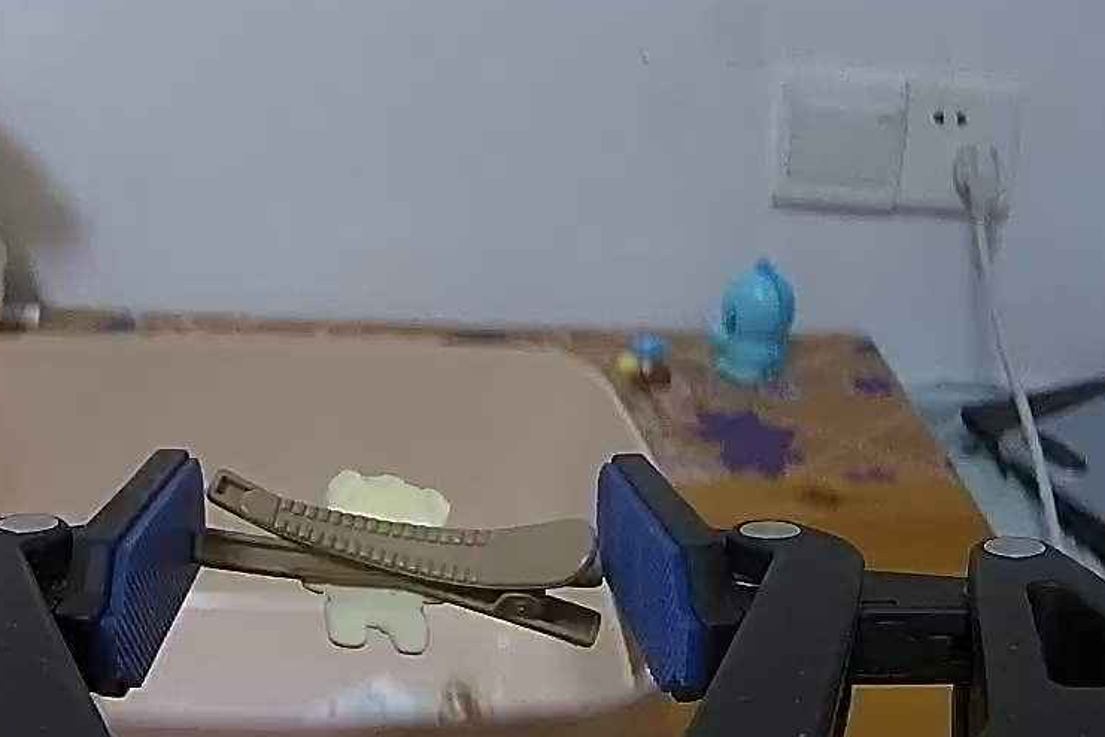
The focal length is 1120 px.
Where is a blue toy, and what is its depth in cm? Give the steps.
Position in the image: (753, 317)
Edges: (737, 381), (773, 265)
Size in pixels = sqrt((773 - 737)**2 + (381 - 265)**2) = 121 px
Physical size ~ 7.2 cm
Depth = focal length * physical size / size in pixels = 1120 * 7.2 / 121 = 66.6 cm
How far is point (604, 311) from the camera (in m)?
0.717
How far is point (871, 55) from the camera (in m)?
0.651
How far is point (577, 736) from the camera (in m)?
0.223
